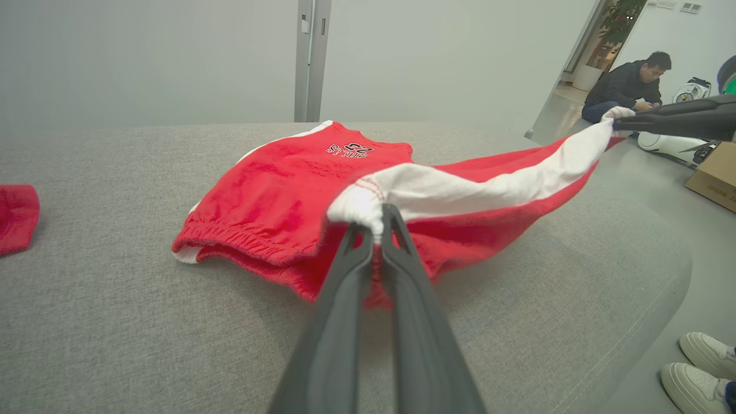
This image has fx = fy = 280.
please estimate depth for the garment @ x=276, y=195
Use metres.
0.254 metres
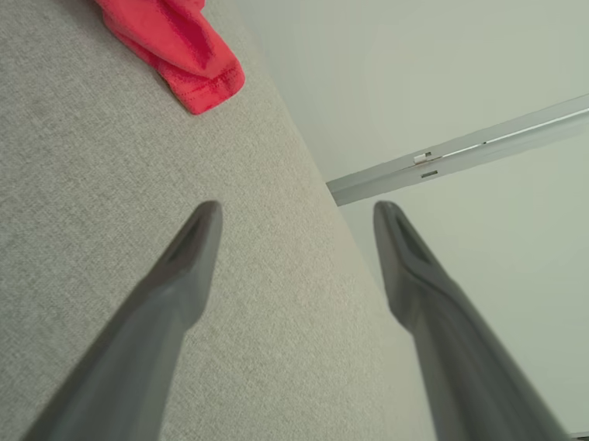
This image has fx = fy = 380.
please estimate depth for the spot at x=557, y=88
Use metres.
0.693 metres
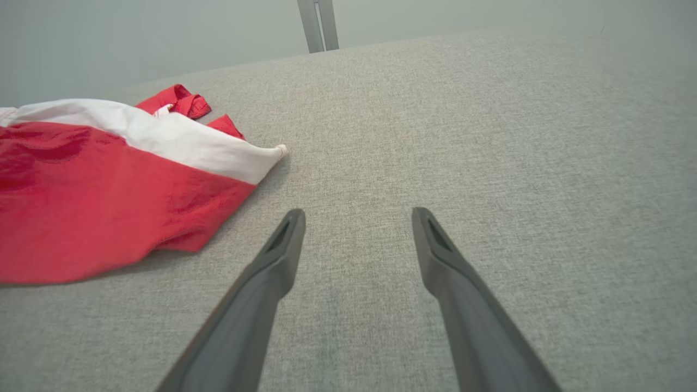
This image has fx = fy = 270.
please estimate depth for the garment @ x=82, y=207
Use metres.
0.190 metres
